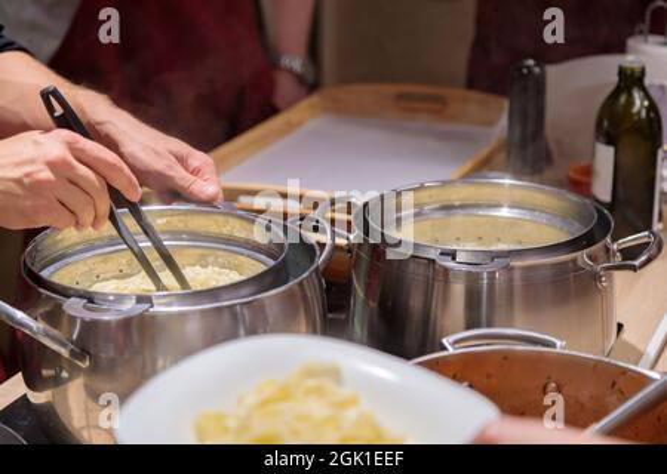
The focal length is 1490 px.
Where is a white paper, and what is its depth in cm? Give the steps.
Position in the image: (365, 154)
Edge pixels: (223, 175), (495, 137)
Span in the image = √((495 − 223)² + (175 − 137)²) = 275 px
True span ≈ 41.5 cm
Distance = focal length × true span ÷ span in the image = 1490 × 41.5 ÷ 275 = 224.9 cm
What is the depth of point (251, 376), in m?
1.094
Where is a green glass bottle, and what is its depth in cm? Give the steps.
Position in the image: (629, 153)
Edge pixels: (629, 58), (629, 234)
Span in the image = 234 − 58 = 176 px
True span ≈ 21.3 cm
Distance = focal length × true span ÷ span in the image = 1490 × 21.3 ÷ 176 = 180.3 cm
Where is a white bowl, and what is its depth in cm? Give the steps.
Position in the image: (282, 356)
Edge pixels: (140, 388), (498, 412)
Span in the image = √((498 − 140)² + (412 − 388)²) = 359 px
True span ≈ 26.0 cm
Distance = focal length × true span ÷ span in the image = 1490 × 26.0 ÷ 359 = 107.9 cm
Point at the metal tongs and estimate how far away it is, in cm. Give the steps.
Position in the image: (116, 196)
Edge pixels: (46, 88), (184, 289)
Span in the image = √((184 − 46)² + (289 − 88)²) = 244 px
True span ≈ 22.5 cm
Distance = focal length × true span ÷ span in the image = 1490 × 22.5 ÷ 244 = 137.4 cm
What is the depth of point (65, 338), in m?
1.232
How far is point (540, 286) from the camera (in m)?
1.329
